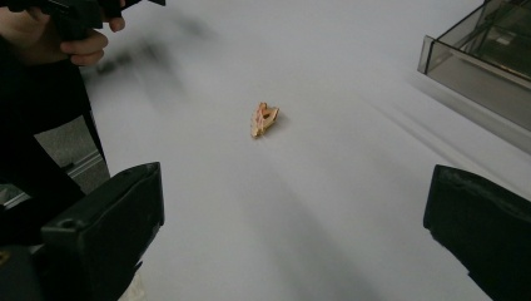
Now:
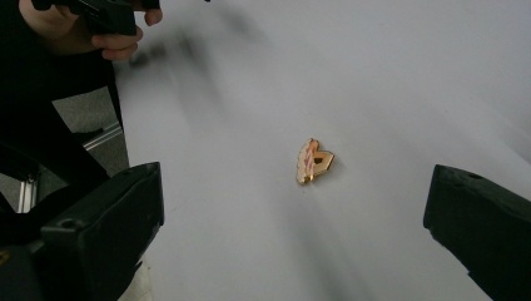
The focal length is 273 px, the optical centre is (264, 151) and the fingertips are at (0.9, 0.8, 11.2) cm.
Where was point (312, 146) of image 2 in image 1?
[261, 107]
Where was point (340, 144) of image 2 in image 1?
[284, 104]
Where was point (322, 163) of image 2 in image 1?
[269, 117]
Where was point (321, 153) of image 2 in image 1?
[268, 110]
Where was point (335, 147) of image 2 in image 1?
[279, 105]
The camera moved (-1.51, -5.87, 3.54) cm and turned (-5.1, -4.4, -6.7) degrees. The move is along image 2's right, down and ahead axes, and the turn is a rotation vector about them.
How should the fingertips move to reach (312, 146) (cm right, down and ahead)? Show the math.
In image 1: (261, 107)
Lens distortion: small
With the camera's turn undone = (261, 107) rotated by (5.1, 4.4, 6.7) degrees = (289, 83)
Shift in y = 83 − 146 = -63 px
Pixels from centre = 83 − 151 = -68 px
Depth = (focal length × move down − pixels from centre × move ahead) ÷ shift = (273 × (-5.87) − (-68) × 3.54) ÷ (-63) = (-1602.51 − (-240.72)) ÷ (-63) = -1361.79 ÷ (-63) = 21.6 cm
Right of the camera = (x − centre x) × depth ÷ focal length = (312 − 264) × 21.6 ÷ 273 = 3.8 cm
Down from the camera = (y − centre y) × depth ÷ focal length = (146 − 151) × 21.6 ÷ 273 = -0.4 cm
Offset = (right, down, depth) − fingertips = (3.8, -0.4, 21.6) − (0.9, 0.8, 11.2) = (2.9, -1.2, 10.4) cm
If I closed now, would that point be between the fingertips? no
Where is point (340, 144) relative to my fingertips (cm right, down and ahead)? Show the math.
In image 1: (284, 104)
Lens distortion: small
With the camera's turn undone = (284, 104) rotated by (5.1, 4.4, 6.7) degrees = (313, 82)
Shift in y = 82 − 144 = -62 px
Pixels from centre = 82 − 151 = -69 px
Depth = (focal length × move down − pixels from centre × move ahead) ÷ shift = (273 × (-5.87) − (-69) × 3.54) ÷ (-62) = (-1602.51 − (-244.26)) ÷ (-62) = -1358.25 ÷ (-62) = 21.9 cm
Right of the camera = (x − centre x) × depth ÷ focal length = (340 − 264) × 21.9 ÷ 273 = 6.1 cm
Down from the camera = (y − centre y) × depth ÷ focal length = (144 − 151) × 21.9 ÷ 273 = -0.6 cm
Offset = (right, down, depth) − fingertips = (6.1, -0.6, 21.9) − (0.9, 0.8, 11.2) = (5.2, -1.4, 10.7) cm
If I closed now, would that point be between the fingertips? no
